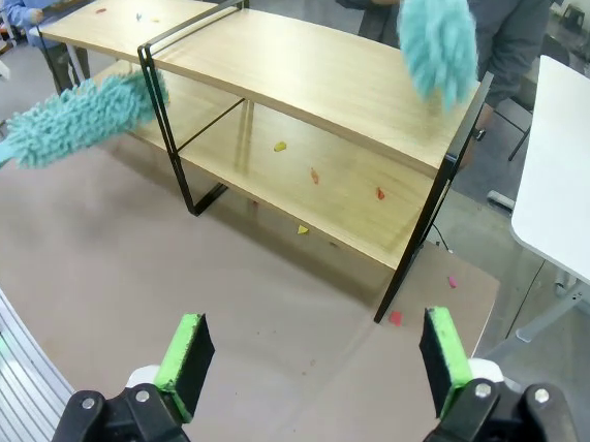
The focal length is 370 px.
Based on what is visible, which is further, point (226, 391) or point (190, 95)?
point (190, 95)

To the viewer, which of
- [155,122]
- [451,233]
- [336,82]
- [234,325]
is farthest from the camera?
[451,233]

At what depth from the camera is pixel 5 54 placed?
9.663 ft

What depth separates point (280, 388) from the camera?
1.713 ft

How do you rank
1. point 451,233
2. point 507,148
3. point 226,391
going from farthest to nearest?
point 507,148 > point 451,233 > point 226,391

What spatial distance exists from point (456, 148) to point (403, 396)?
388 mm

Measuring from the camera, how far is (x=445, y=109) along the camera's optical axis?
1.227 ft

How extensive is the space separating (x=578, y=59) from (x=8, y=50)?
6006 millimetres

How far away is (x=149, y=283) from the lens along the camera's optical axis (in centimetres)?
62.7

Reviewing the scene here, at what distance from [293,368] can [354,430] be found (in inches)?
5.28

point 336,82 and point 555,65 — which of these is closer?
point 336,82

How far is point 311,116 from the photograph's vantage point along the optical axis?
0.369m

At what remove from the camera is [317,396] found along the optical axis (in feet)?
1.687

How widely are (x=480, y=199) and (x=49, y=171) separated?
1779mm

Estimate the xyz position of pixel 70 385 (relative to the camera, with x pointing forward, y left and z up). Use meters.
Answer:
(0.503, 0.377, -0.274)

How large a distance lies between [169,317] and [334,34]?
512mm

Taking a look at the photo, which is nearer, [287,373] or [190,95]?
[287,373]

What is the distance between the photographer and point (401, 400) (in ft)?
1.659

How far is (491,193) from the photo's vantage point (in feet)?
5.530

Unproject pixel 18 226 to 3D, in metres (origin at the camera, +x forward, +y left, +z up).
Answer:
(0.700, 0.645, -0.011)

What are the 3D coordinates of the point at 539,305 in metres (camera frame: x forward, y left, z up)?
(1.316, -1.037, -0.355)

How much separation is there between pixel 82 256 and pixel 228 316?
1.092 feet

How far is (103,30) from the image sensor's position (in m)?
0.534
